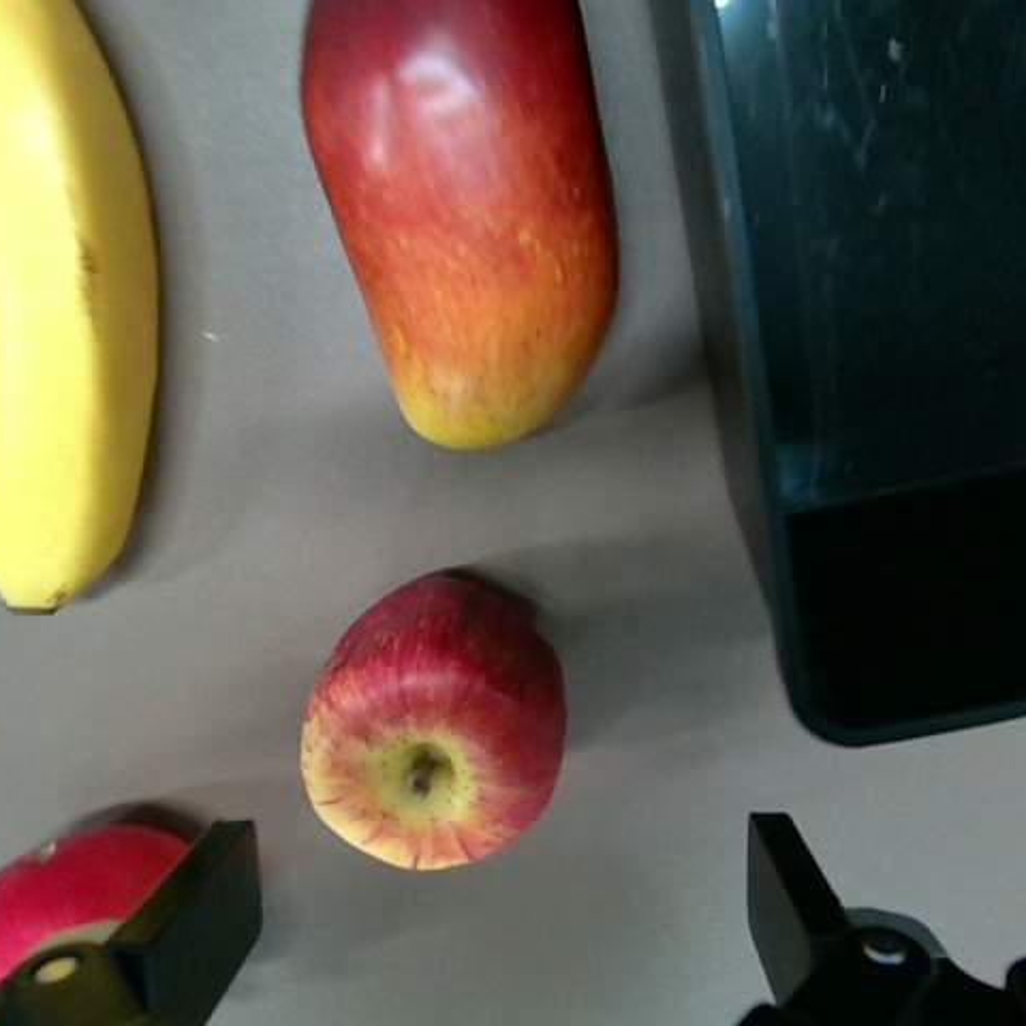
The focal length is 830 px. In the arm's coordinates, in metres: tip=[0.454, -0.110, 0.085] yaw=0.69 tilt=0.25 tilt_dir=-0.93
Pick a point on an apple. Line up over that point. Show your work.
Apple: pixel (434, 723)
Where the gripper would land: (517, 740)
Error right in the picture: about -0.019 m
Error up in the picture: about 0.005 m
Picture right, in the arm's axes = (cos(yaw), sin(yaw)) = (cos(0.69), sin(0.69)) = (0.771, 0.637)
Picture up, in the arm's axes = (-sin(yaw), cos(yaw)) = (-0.637, 0.771)
Move = error right * picture right + error up * picture up = -0.019 * (0.771, 0.637) + 0.005 * (-0.637, 0.771) = (-0.018, -0.008) m
New position = tip + move = (0.454, -0.110) + (-0.018, -0.008) = (0.436, -0.118) m
Length of the move = sqrt((-0.018)^2 + (-0.008)^2) = 0.01970 m
Lined up before moving (within 0.02 m)? 0.01970 < 0.02, so yes
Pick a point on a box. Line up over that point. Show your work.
Box: pixel (982, 319)
Where the gripper would land: (517, 740)
Error right in the picture: about 0.125 m
Error up in the picture: about 0.089 m
Picture right, in the arm's axes = (cos(yaw), sin(yaw)) = (cos(0.69), sin(0.69)) = (0.771, 0.637)
Picture up, in the arm's axes = (-sin(yaw), cos(yaw)) = (-0.637, 0.771)
Move = error right * picture right + error up * picture up = 0.125 * (0.771, 0.637) + 0.089 * (-0.637, 0.771) = (0.040, 0.148) m
New position = tip + move = (0.454, -0.110) + (0.040, 0.148) = (0.494, 0.038) m
Length of the move = sqrt(0.040^2 + 0.148^2) = 0.153 m
Lined up before moving (within 0.02 m)? 0.153 >= 0.02, so no
